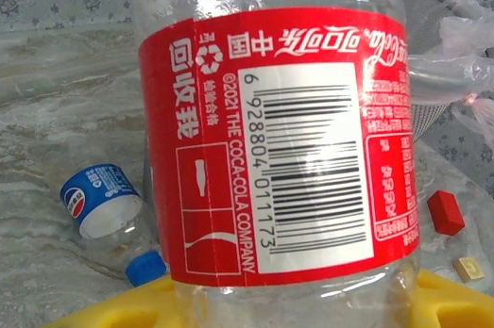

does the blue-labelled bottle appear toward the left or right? left
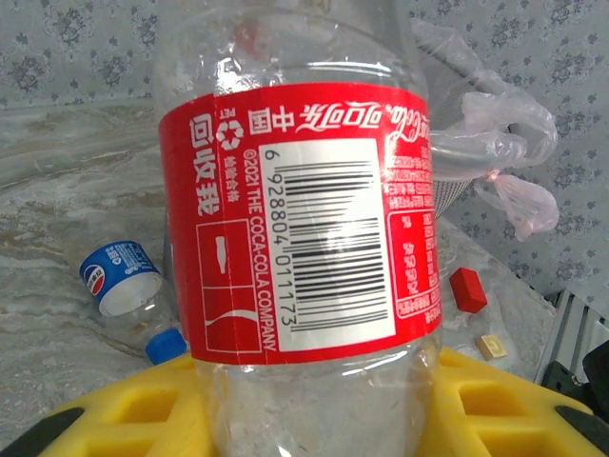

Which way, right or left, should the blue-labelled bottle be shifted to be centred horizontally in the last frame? right
